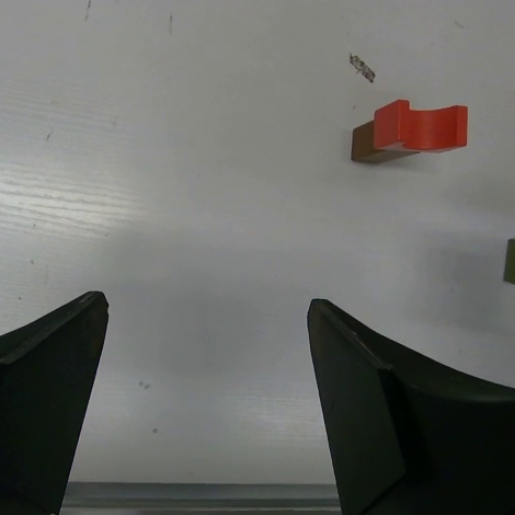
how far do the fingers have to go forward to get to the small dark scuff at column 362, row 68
30cm from the fingertips.
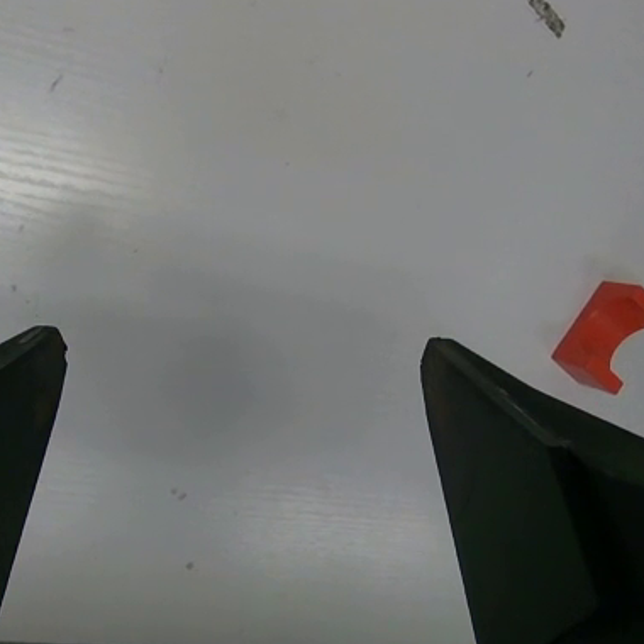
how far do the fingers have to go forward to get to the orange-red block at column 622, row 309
15cm from the fingertips.
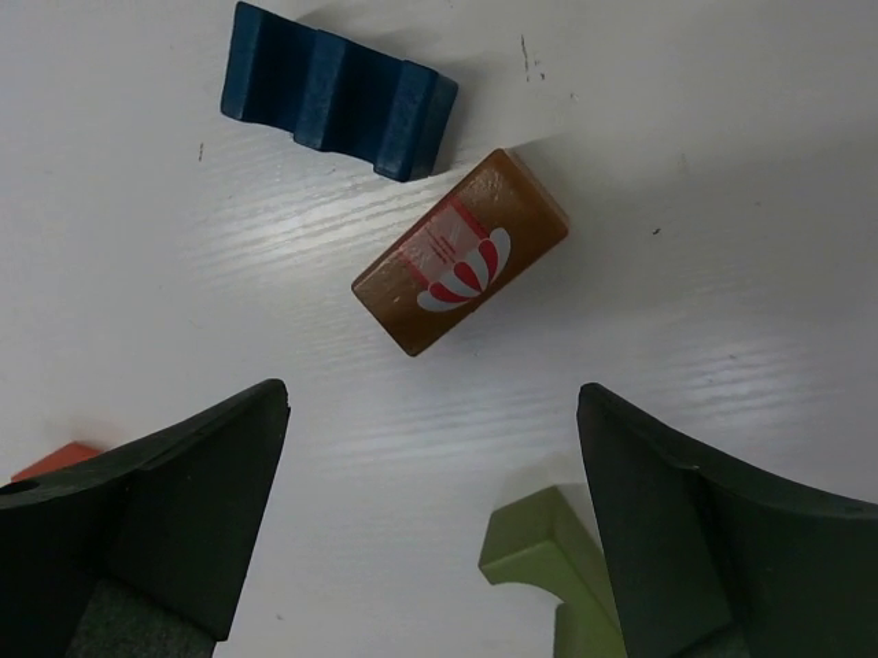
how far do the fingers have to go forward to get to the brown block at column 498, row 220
3cm from the fingertips.
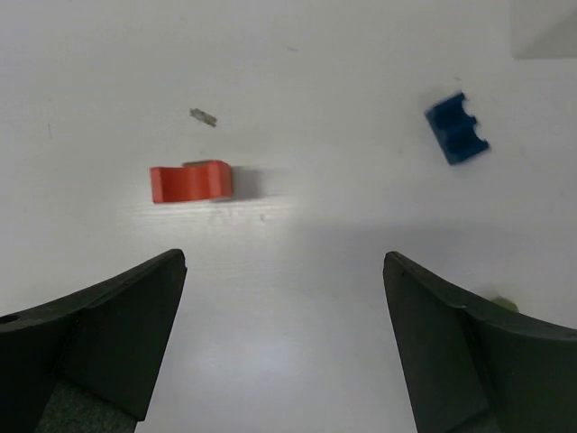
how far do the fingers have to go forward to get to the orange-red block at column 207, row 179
13cm from the fingertips.
